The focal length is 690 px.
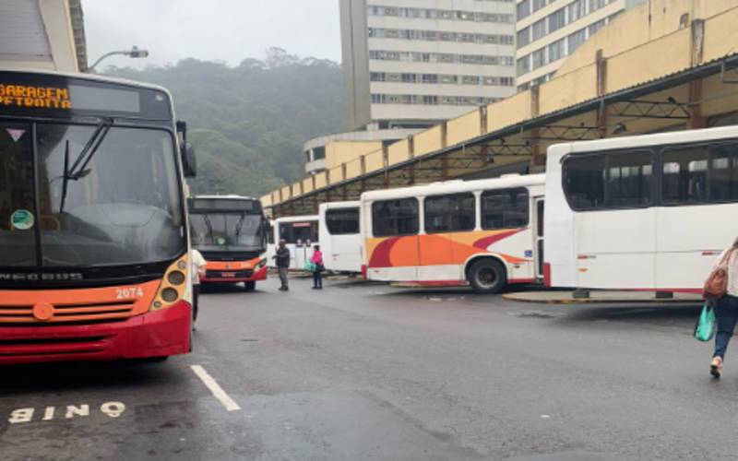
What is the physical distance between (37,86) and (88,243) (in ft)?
5.78

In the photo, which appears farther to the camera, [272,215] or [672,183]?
[272,215]

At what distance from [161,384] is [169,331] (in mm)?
643

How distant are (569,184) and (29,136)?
9433mm

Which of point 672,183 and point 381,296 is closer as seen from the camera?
point 672,183

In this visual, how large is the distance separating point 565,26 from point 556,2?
346 cm

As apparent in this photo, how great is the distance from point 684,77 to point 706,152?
4113mm

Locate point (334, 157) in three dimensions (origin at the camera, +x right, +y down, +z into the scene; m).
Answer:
(-3.86, -8.18, 77.00)

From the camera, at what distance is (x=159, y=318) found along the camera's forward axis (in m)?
7.02

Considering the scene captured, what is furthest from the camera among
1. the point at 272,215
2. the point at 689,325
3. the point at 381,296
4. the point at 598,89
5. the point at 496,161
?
the point at 272,215

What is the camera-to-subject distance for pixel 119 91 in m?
7.47

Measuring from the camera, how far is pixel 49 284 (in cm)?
665

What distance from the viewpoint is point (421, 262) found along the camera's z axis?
1984 cm

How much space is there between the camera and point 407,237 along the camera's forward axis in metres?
20.2

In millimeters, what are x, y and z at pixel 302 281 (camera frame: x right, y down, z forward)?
(-2923, 2238, 30172)

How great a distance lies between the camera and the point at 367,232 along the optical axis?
2112 cm

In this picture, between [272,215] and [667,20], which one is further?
[272,215]

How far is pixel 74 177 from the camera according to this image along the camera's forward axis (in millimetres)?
7059

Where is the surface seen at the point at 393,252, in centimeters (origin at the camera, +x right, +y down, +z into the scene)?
(72, 64, 2036)

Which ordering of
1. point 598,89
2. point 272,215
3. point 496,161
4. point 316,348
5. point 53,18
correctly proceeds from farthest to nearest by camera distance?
point 272,215, point 496,161, point 598,89, point 53,18, point 316,348

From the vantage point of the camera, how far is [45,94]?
715 centimetres

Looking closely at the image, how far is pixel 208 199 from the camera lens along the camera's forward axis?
2194 centimetres

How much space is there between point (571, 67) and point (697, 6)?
31.9 feet
